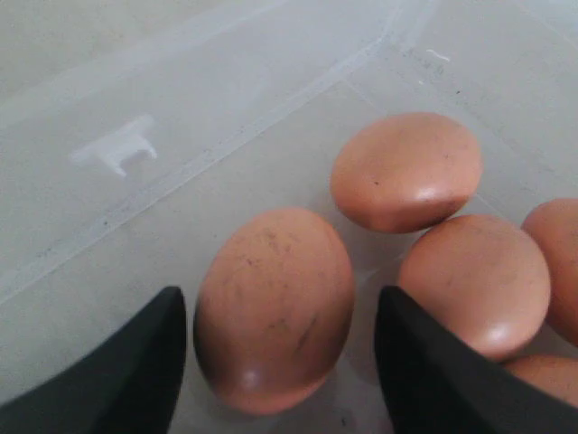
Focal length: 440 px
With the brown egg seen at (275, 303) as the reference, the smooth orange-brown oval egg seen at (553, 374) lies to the right in the picture.
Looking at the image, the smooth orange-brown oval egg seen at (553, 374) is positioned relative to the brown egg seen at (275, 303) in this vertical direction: down.
